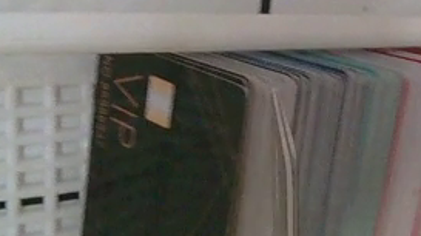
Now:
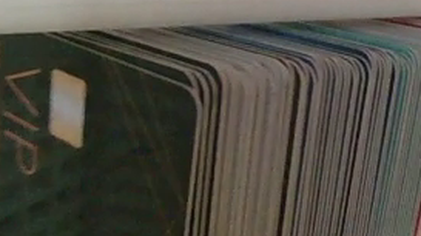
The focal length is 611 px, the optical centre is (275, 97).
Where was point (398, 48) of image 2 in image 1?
[370, 70]
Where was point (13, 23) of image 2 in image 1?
[123, 48]
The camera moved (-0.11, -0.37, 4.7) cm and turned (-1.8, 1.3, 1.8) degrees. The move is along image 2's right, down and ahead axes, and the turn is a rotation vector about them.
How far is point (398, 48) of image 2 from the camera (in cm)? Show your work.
Match in image 1: (370, 70)
Lens distortion: small
Corrected for the turn = (370, 70) rotated by (1.8, -1.3, -1.8) degrees = (355, 48)
Disparity in x = 355 - 398 = -43 px
Pixels from centre = 355 - 275 = 80 px
Depth = (focal length · move right - pixels from centre · move ahead) / disparity = (611 · (-0.11) - 80 · 4.7) / (-43) = (-67.21 - 376) / (-43) = -443.21 / (-43) = 10.3 cm
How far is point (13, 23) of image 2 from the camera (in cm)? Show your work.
Match in image 1: (123, 48)
Lens distortion: small
Corrected for the turn = (123, 48) rotated by (1.8, -1.3, -1.8) degrees = (106, 33)
Disparity in x = 106 - 13 = 93 px
Pixels from centre = 106 - 275 = -169 px
Depth = (focal length · move right - pixels from centre · move ahead) / disparity = (611 · (-0.11) - (-169) · 4.7) / 93 = (-67.21 - (-794.3)) / 93 = 727.09 / 93 = 7.8 cm
